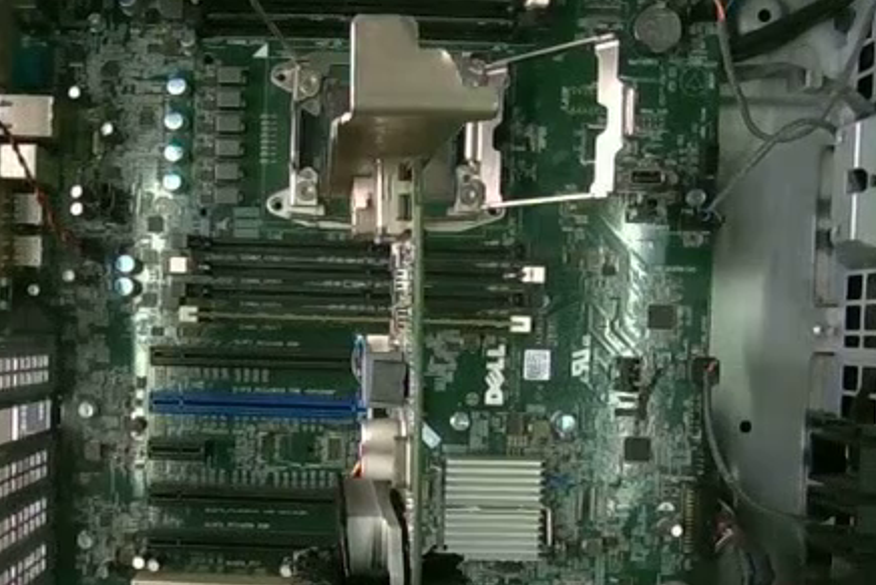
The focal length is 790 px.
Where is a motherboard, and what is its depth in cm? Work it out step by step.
Location: (256, 294)
Endpoints: (31, 290), (708, 290)
Span in pixels = 708 - 31 = 677 px
True span: about 29.7 cm
Depth = focal length * true span / span in pixels = 790 * 29.7 / 677 = 34.7 cm
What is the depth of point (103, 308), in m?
0.35
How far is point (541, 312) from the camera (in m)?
0.34
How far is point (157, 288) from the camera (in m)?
0.35
